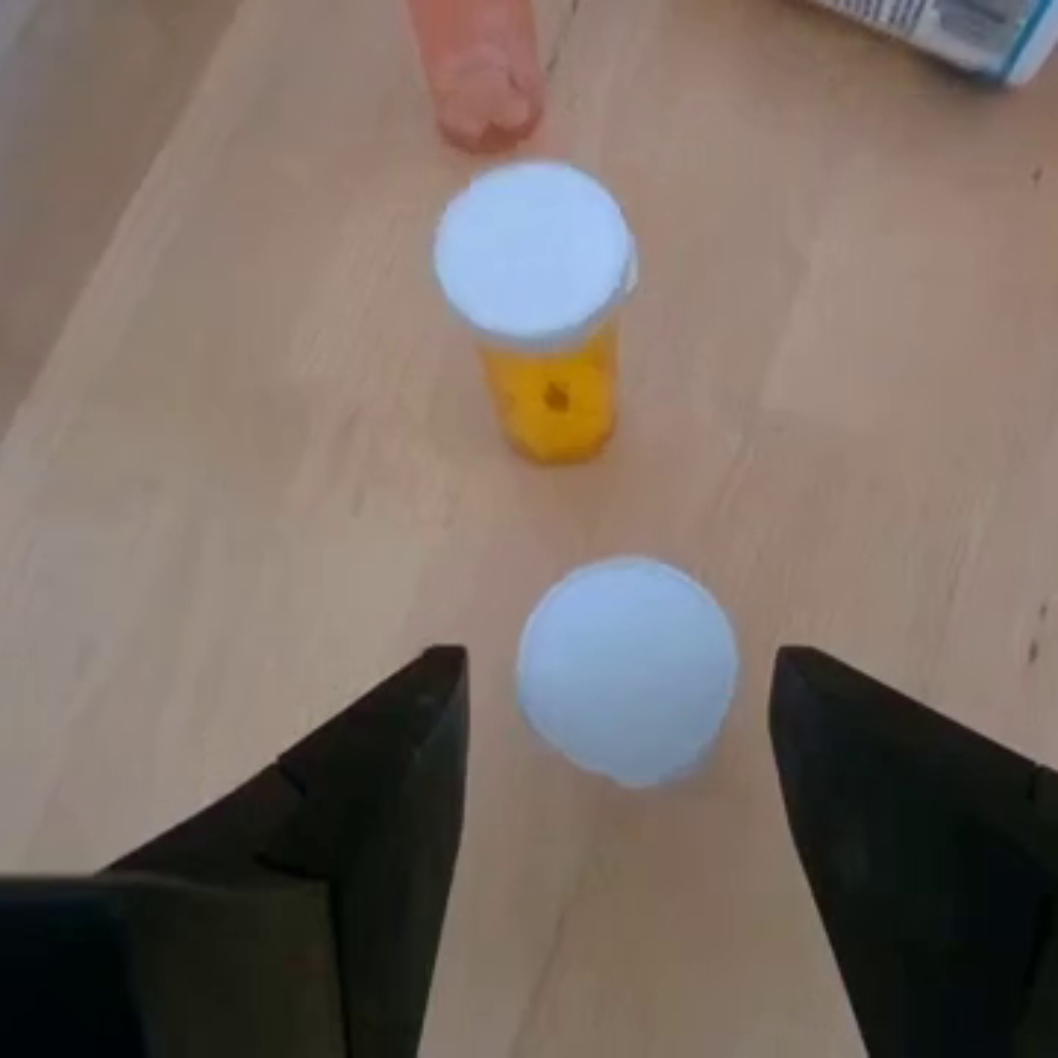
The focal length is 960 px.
- I'd like to know the width of the white cap at pixel (533, 248). Answer in a sentence.
- Side to side, the width of the white cap at pixel (533, 248) is about 2.5cm.
- Of the two, the pink bottle at pixel (501, 60) and the white cap at pixel (533, 248), which one is farther back? Answer in a sentence.
- Of the pink bottle at pixel (501, 60) and the white cap at pixel (533, 248), the one sitting further away is the pink bottle.
